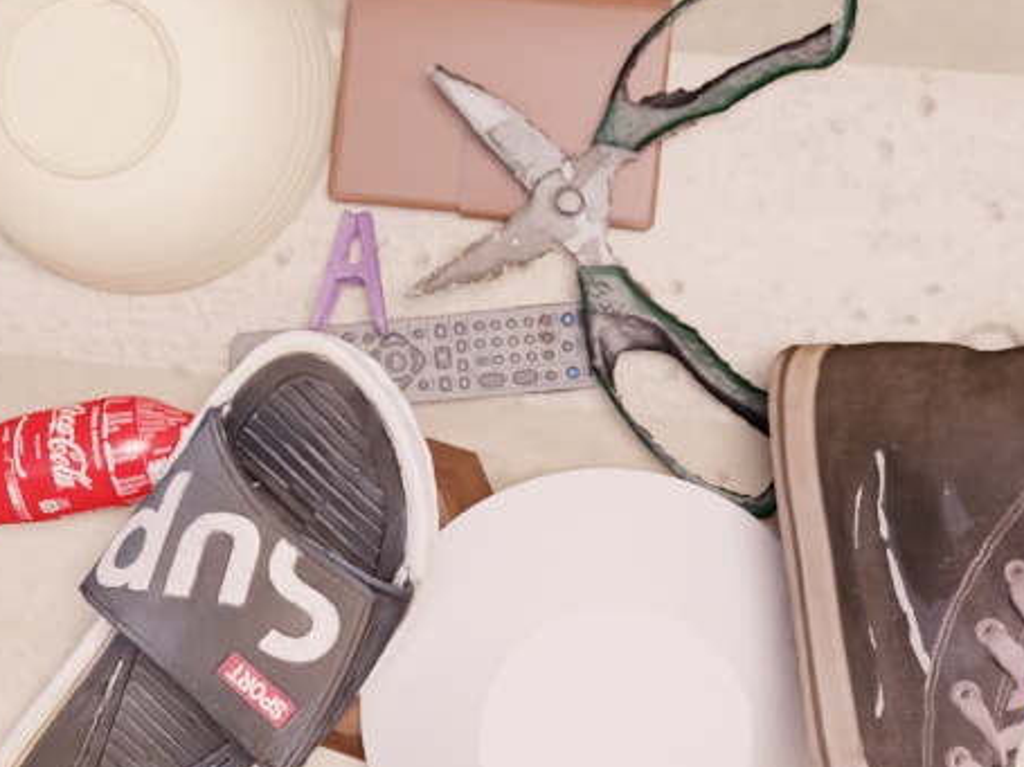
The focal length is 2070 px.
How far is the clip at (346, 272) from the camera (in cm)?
76.2
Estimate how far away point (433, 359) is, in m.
0.76
